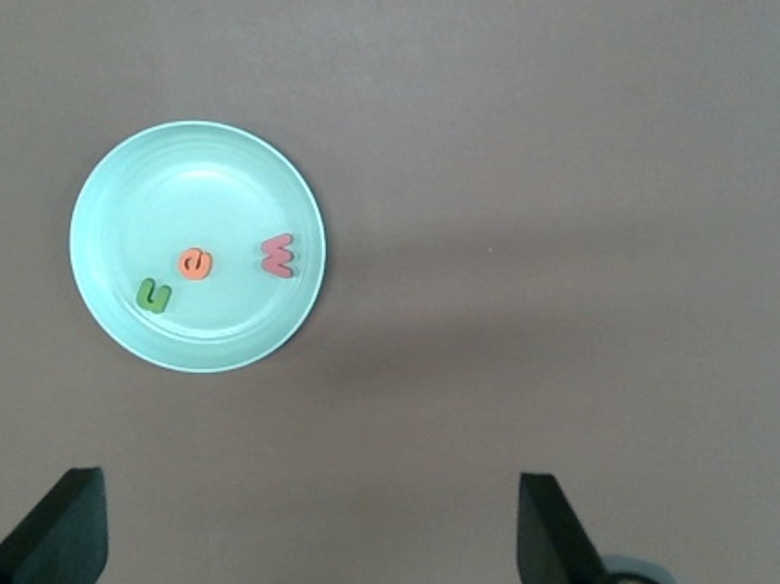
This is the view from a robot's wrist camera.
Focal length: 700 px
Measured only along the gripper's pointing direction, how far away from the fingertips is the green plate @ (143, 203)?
15.9 inches
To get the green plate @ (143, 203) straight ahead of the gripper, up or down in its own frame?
up
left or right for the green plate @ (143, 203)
left
